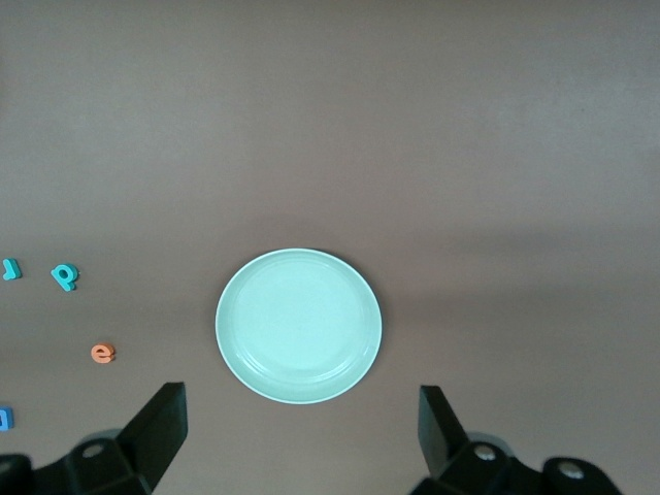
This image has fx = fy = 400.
Seen from the camera, the point at (339, 315) lies at a depth of 49 cm.
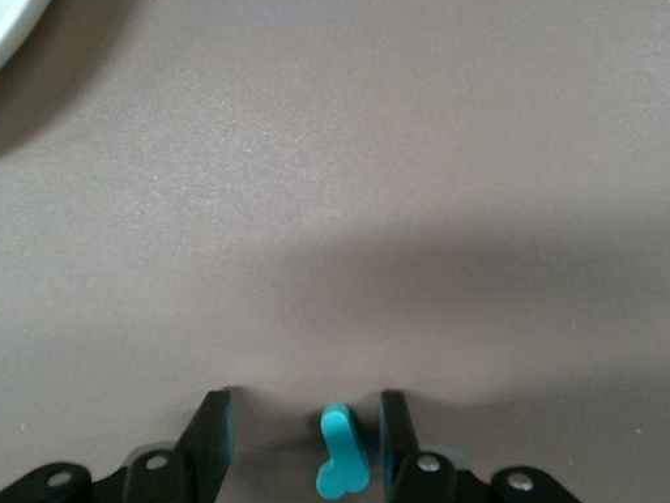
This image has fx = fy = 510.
Seen from the camera, the point at (476, 413) lies at a depth of 16 cm.
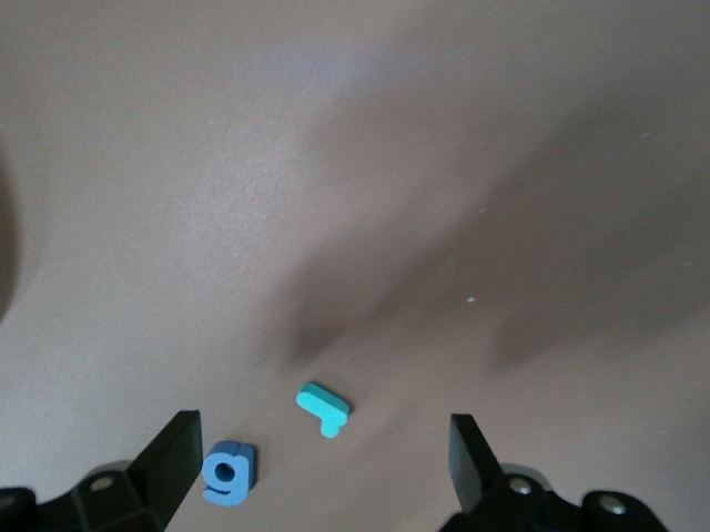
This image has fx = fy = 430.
Seen from the camera, the point at (493, 79) lies at a depth of 16 cm.
